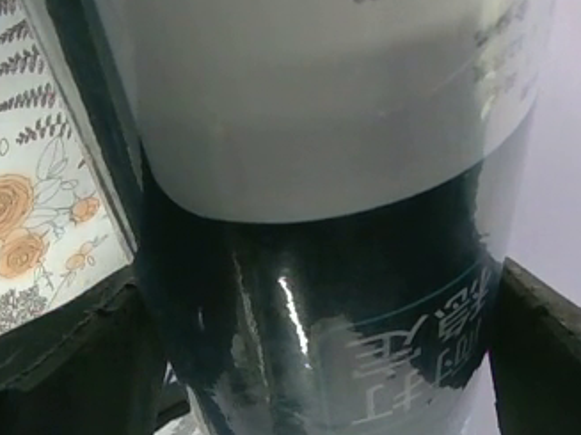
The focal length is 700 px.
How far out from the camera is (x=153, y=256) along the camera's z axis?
0.317 feet

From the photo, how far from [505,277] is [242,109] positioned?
0.235 ft

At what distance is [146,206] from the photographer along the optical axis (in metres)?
0.089

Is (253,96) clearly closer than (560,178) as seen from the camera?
Yes

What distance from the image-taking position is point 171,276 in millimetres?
97

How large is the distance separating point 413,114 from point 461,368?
58mm

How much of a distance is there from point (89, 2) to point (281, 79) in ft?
0.066

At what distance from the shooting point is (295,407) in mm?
110

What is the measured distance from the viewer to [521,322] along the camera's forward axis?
0.364 feet

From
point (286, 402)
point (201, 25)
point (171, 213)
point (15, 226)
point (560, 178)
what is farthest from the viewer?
point (560, 178)

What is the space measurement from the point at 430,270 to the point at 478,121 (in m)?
0.023

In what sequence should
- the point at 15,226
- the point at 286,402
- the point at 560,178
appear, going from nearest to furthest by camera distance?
the point at 286,402
the point at 15,226
the point at 560,178

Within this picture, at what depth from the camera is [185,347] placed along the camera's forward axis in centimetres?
11.1

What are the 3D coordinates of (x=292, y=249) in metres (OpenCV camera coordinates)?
(0.000, 0.004, 0.085)

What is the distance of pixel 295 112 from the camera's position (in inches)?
2.81

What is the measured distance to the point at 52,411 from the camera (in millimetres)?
84

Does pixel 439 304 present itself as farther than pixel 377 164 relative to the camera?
Yes

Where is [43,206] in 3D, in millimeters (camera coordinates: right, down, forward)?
(-122, -6, 352)

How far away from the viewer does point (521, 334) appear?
111 millimetres

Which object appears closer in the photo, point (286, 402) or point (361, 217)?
point (361, 217)

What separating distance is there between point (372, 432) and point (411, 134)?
0.061m

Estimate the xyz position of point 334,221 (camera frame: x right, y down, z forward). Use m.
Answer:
(0.005, 0.000, 0.083)
